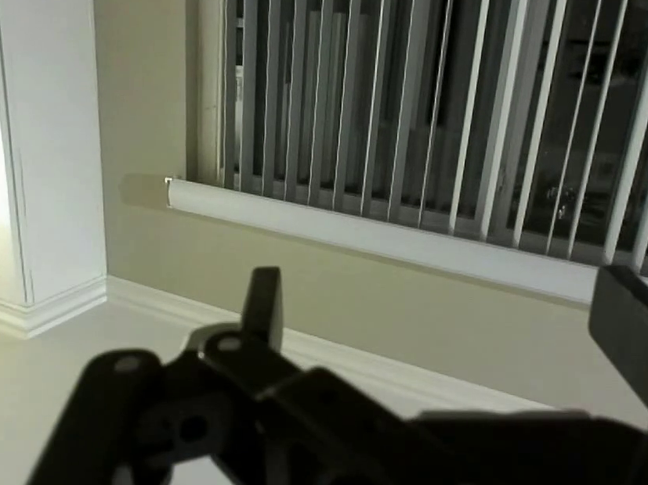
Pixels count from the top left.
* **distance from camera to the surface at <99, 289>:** 1.98 m
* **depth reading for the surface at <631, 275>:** 0.15 m
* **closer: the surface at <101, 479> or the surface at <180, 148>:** the surface at <101, 479>
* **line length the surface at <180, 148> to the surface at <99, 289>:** 0.60 m
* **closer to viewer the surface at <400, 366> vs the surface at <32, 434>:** the surface at <32, 434>
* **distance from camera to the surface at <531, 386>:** 1.52 m
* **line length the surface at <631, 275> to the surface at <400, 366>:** 1.57 m
